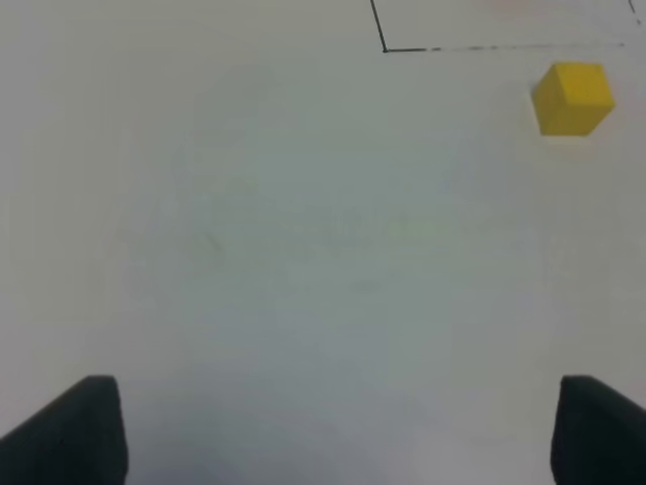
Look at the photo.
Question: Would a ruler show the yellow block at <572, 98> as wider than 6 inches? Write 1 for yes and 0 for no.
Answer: 0

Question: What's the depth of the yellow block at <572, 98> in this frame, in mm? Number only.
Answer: 450

